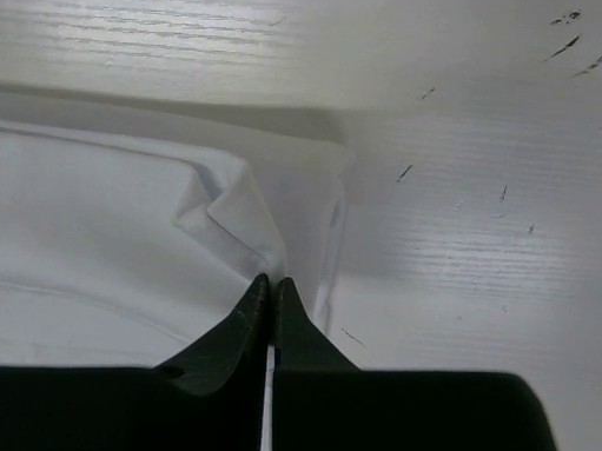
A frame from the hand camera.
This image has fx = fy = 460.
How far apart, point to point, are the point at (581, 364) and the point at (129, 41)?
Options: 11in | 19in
11in
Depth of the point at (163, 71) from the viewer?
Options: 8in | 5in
8in
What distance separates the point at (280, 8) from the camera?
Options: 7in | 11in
7in
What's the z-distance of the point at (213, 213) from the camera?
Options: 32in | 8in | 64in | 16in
8in
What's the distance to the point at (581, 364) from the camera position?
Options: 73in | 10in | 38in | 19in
10in
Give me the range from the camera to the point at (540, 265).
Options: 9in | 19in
9in
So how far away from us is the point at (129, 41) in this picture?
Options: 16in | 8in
8in
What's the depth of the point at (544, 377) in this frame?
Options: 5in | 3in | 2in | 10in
10in
